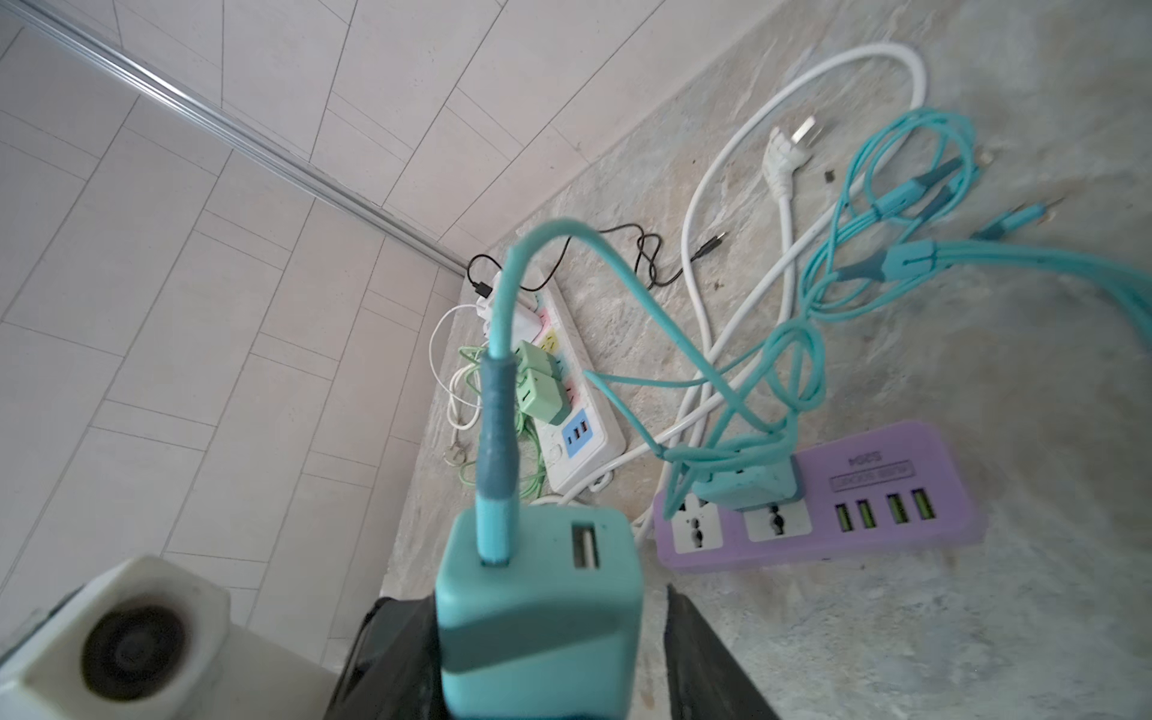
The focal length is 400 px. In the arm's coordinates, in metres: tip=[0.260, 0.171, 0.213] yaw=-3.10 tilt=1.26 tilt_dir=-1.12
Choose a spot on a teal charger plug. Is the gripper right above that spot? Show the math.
Teal charger plug: pixel (536, 599)
Where the gripper would land: (862, 649)
Offset right in the picture ~ 0.018 m (as if seen from straight overhead; perspective puts the point's pixel left of the landing spot)
Offset up in the picture ~ 0.001 m
Picture right, in the arm's axes = (cos(yaw), sin(yaw)) = (cos(-3.10), sin(-3.10)) = (-0.999, -0.042)
Picture up, in the arm's axes = (-sin(yaw), cos(yaw)) = (0.042, -0.999)
Move = offset right * picture right + offset up * picture up = 0.018 * (-0.999, -0.042) + 0.001 * (0.042, -0.999) = (-0.018, -0.002) m
New position = tip + move = (0.260, 0.171) + (-0.018, -0.002) = (0.242, 0.169) m
Length of the move = sqrt((-0.018)**2 + (-0.002)**2) = 0.018 m
Lined up (within 0.02 m)? 0.018 < 0.02, so yes
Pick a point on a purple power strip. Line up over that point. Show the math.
Purple power strip: pixel (873, 498)
Where the gripper would land: (862, 649)
Offset right in the picture ~ 0.035 m
Offset up in the picture ~ 0.056 m
Picture right, in the arm's axes = (cos(yaw), sin(yaw)) = (cos(-3.10), sin(-3.10)) = (-0.999, -0.042)
Picture up, in the arm's axes = (-sin(yaw), cos(yaw)) = (0.042, -0.999)
Move = offset right * picture right + offset up * picture up = 0.035 * (-0.999, -0.042) + 0.056 * (0.042, -0.999) = (-0.033, -0.057) m
New position = tip + move = (0.260, 0.171) + (-0.033, -0.057) = (0.227, 0.114) m
Length of the move = sqrt((-0.033)**2 + (-0.057)**2) = 0.066 m
Lined up before moving (within 0.02 m)? 0.066 >= 0.02, so no
